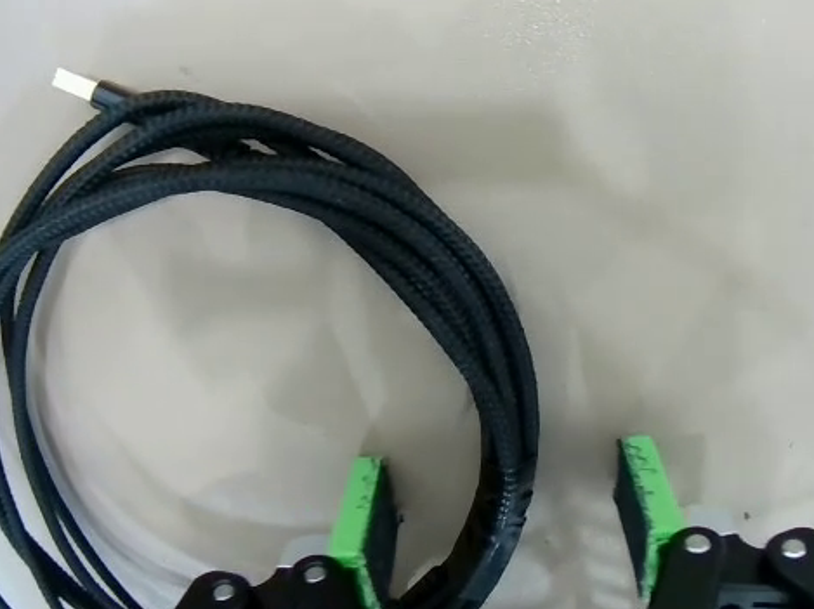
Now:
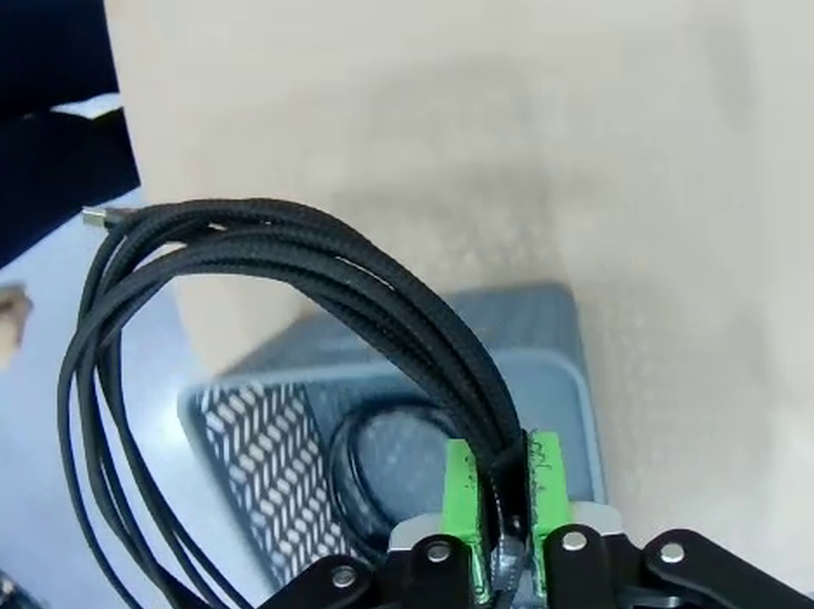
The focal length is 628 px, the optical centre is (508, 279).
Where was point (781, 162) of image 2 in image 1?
out of view
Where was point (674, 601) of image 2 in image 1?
on the gripper
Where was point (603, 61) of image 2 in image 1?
out of view
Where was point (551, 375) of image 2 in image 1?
out of view
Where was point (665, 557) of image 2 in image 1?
on the gripper
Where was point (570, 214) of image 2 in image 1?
out of view
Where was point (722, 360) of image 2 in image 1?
out of view
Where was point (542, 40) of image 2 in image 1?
out of view
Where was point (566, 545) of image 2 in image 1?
on the gripper
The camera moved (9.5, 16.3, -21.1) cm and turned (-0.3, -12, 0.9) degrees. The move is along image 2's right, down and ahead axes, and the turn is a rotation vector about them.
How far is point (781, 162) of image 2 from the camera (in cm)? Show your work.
Same point in image 1: out of view, so can't triangulate
Depth ≈ 35.1 cm
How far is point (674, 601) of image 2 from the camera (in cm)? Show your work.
Same point in image 1: it moves with the camera, so can't triangulate
Depth ≈ 9.0 cm
